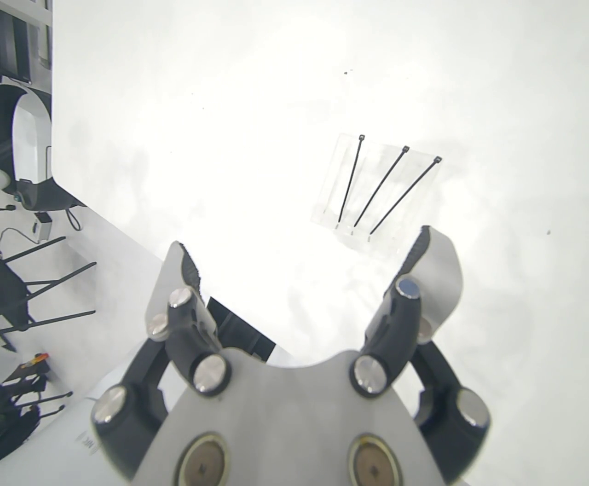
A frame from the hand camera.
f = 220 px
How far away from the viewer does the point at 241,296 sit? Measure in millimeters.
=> 322
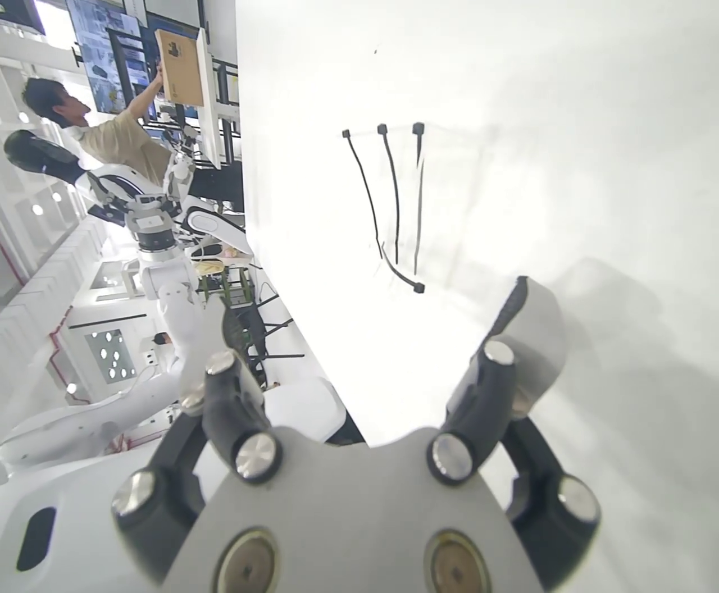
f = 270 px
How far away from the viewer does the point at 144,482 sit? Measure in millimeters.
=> 63
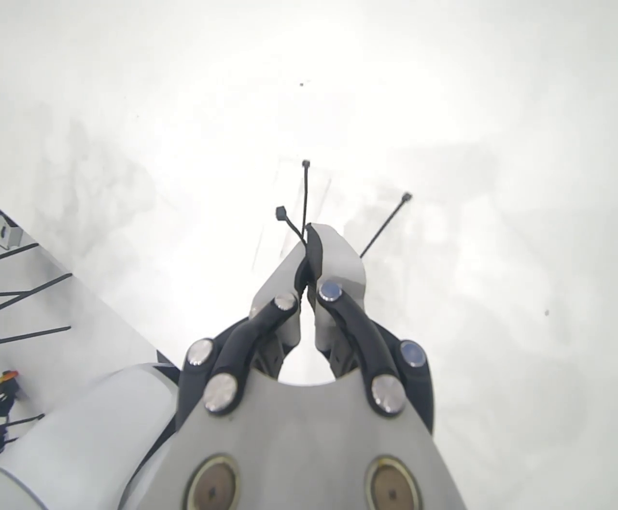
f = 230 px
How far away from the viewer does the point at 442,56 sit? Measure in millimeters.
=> 141
